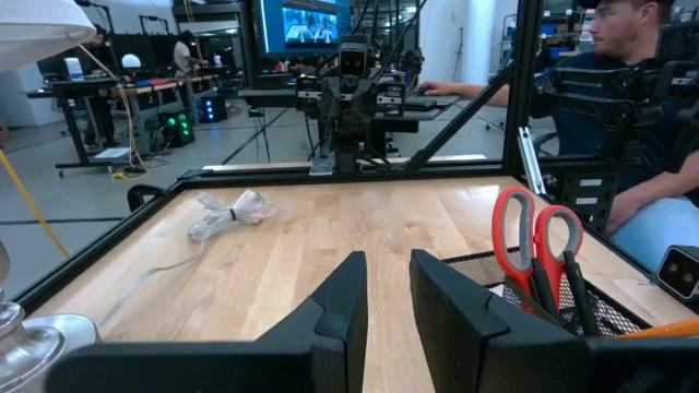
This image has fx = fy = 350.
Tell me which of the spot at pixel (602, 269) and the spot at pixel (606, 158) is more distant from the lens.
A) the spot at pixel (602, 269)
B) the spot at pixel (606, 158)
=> B
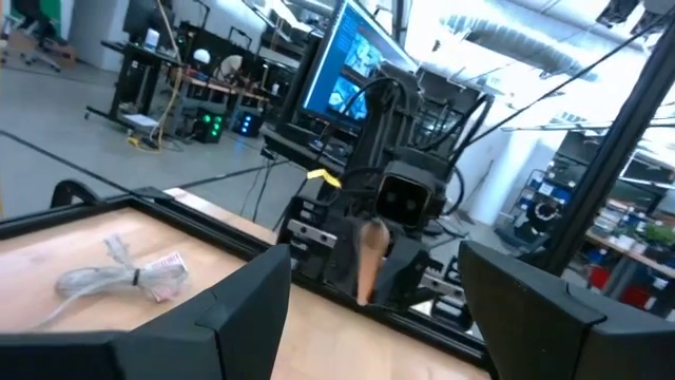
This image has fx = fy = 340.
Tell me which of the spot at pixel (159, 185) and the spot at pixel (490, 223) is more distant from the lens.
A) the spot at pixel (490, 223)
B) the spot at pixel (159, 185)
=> A
